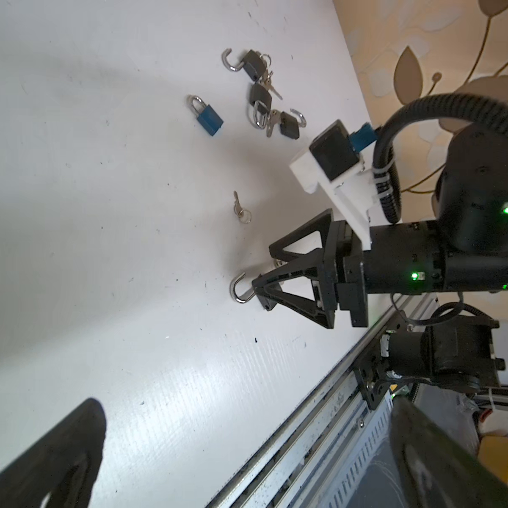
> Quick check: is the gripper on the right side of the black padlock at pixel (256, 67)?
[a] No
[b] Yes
a
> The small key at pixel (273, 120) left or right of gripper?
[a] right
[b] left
a
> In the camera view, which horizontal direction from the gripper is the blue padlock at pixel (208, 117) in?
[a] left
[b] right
a
